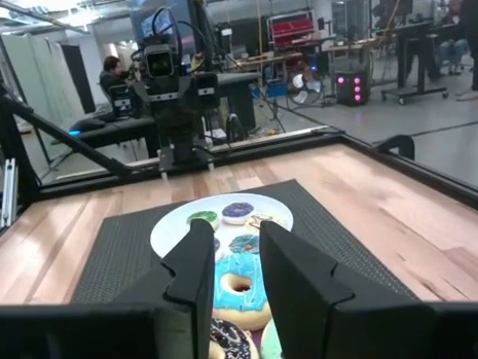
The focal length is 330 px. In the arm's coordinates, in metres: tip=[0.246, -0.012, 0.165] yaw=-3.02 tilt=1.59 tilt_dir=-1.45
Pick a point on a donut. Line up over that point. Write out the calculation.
Donut: at (241, 307)
Spot straight below the gripper: below the image
Error right in the image ≈ 0.000 m
Error up in the image ≈ 0.141 m
Image right, in the arm's axes = (cos(yaw), sin(yaw)) = (cos(-3.02), sin(-3.02)) = (-0.993, -0.121)
Image up, in the arm's axes = (-sin(yaw), cos(yaw)) = (0.121, -0.993)
Move = error right * image right + error up * image up = 0.000 * (-0.993, -0.121) + 0.141 * (0.121, -0.993) = (0.017, -0.140) m
Target = tip + move = (0.246, -0.012) + (0.017, -0.140) = (0.263, -0.152) m
Distance to move = sqrt(0.017^2 + (-0.140)^2) = 0.141 m
Lined up before the move (within 0.02 m)? 0.141 >= 0.02, so no
